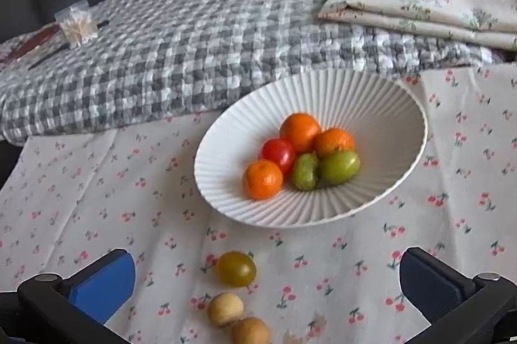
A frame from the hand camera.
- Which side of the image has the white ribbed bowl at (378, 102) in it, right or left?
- Right
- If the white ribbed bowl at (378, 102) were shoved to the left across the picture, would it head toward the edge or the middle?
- The middle
